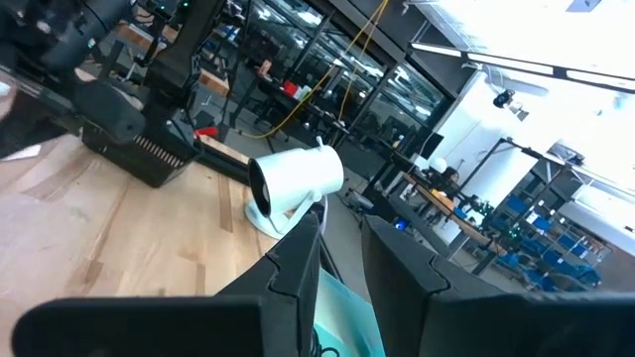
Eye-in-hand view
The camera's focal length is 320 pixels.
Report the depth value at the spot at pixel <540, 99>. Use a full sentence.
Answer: The camera is separated from the spot at pixel <540, 99> by 4.09 metres.
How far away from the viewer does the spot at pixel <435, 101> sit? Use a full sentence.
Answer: The spot at pixel <435, 101> is at a depth of 4.57 metres.
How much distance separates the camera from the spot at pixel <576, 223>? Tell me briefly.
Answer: The depth of the spot at pixel <576, 223> is 4.10 metres.
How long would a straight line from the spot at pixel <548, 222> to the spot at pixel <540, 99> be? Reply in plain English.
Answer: Straight-line distance, the spot at pixel <548, 222> to the spot at pixel <540, 99>: 1.57 metres.
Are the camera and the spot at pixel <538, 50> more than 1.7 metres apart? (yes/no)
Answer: yes
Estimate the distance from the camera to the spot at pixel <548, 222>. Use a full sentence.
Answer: The spot at pixel <548, 222> appears at a camera distance of 4.07 metres.
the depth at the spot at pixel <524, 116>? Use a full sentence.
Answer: The spot at pixel <524, 116> is at a depth of 4.25 metres.
